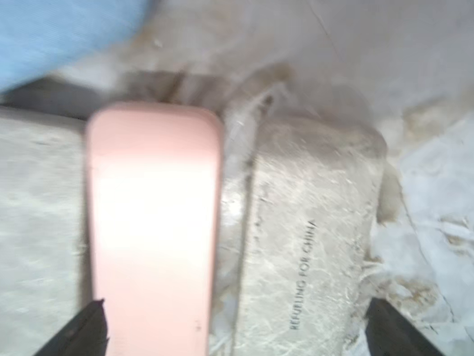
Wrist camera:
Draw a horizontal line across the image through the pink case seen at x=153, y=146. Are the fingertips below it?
Yes.
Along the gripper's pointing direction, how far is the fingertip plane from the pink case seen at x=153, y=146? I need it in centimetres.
7.2 cm or so.
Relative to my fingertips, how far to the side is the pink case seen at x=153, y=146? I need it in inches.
Best guess: 1.7 in to the left.
